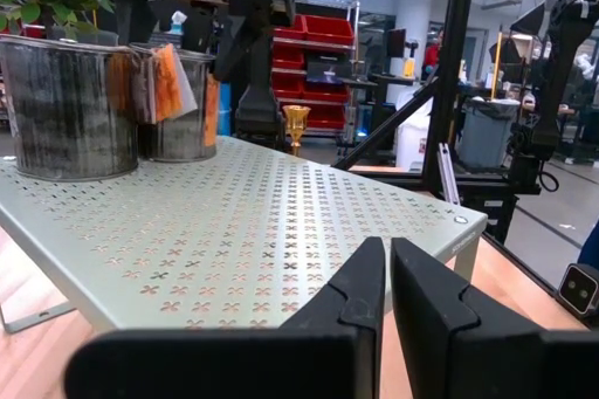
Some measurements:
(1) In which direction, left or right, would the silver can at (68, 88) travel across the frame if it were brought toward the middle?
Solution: right
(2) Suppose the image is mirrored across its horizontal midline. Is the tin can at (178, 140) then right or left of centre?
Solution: left
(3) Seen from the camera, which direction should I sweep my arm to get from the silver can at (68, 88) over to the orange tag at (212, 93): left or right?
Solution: right
